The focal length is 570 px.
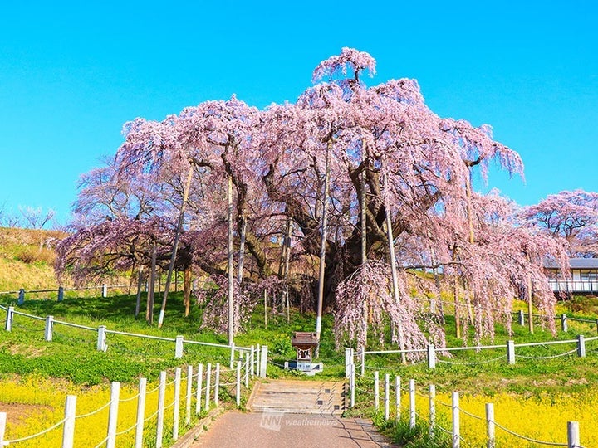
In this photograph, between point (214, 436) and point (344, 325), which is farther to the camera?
point (344, 325)

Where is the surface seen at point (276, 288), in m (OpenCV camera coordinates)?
(-1.13, 3.20, 28.08)

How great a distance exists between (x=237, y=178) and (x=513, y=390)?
15.2 m

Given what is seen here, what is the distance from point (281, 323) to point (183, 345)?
8044mm

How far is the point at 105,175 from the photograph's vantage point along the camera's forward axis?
120 feet

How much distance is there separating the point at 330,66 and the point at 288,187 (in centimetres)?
594

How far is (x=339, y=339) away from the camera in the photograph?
71.6 ft

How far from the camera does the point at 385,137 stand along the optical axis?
2353 centimetres

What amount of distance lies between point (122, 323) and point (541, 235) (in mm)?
21484

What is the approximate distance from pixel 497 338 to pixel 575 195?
30.4m

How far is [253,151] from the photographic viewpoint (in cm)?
2544

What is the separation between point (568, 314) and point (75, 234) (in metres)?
32.3

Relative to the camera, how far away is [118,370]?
18.1 meters

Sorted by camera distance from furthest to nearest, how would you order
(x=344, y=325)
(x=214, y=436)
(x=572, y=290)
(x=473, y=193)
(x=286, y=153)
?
(x=572, y=290) → (x=473, y=193) → (x=286, y=153) → (x=344, y=325) → (x=214, y=436)

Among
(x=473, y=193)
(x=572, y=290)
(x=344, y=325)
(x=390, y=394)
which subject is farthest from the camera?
(x=572, y=290)

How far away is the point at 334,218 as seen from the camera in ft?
90.9

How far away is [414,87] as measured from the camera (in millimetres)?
25156

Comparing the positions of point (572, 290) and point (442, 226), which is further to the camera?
point (572, 290)

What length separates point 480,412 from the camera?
40.2 ft

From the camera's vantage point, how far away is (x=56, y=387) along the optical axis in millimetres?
16594

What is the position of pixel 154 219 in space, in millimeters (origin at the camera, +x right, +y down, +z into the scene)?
(-8098, -255, 31594)

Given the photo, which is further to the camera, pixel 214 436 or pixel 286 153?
pixel 286 153

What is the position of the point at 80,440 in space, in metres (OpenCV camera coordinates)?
(-3.44, 3.41, 8.88)
